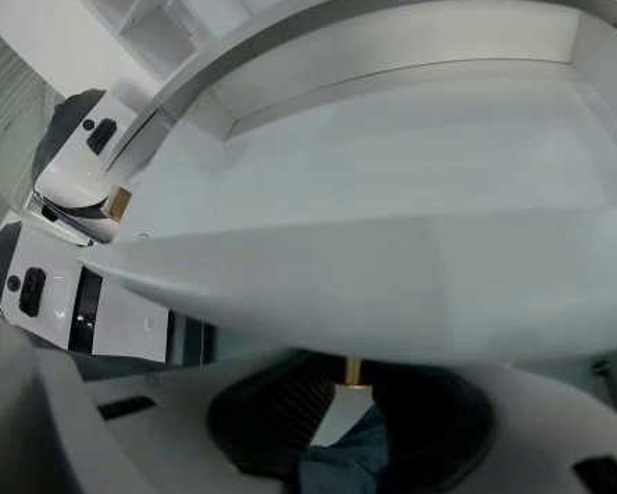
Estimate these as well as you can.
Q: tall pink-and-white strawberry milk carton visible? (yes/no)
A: No
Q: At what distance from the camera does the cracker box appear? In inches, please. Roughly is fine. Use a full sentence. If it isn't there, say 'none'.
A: none
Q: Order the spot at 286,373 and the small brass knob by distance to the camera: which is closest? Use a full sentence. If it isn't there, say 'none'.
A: Measured from the camera, the closer of the spot at 286,373 and the small brass knob is the spot at 286,373.
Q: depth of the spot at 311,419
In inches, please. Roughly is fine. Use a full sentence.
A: The range from the camera to the spot at 311,419 is 3 inches.
